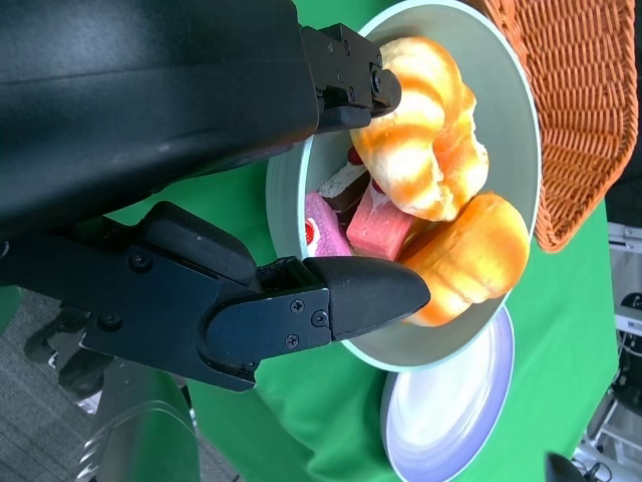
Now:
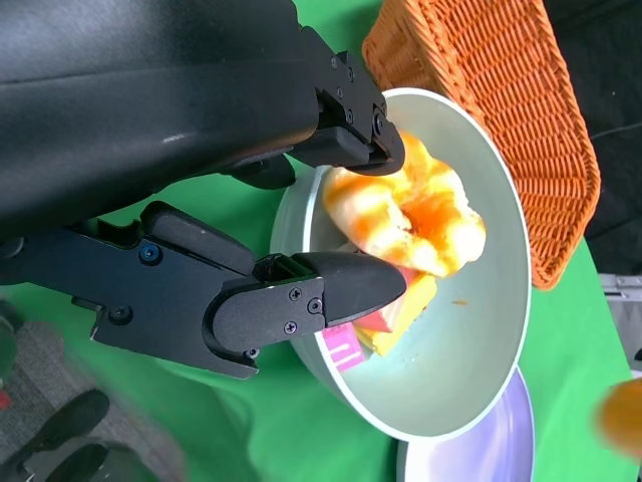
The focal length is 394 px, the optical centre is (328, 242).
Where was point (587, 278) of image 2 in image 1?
[595, 230]
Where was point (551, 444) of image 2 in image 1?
[524, 380]
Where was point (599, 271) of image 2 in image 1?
[609, 220]
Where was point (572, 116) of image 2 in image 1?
[624, 67]
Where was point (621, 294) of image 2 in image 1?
[626, 245]
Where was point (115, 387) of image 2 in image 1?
hidden
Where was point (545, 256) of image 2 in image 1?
[558, 217]
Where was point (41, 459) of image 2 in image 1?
[63, 339]
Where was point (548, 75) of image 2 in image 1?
[610, 14]
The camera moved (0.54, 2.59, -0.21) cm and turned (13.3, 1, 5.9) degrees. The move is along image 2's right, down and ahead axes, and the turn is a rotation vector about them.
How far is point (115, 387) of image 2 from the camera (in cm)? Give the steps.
In image 1: hidden, so can't triangulate
Estimated depth ≈ 21.3 cm
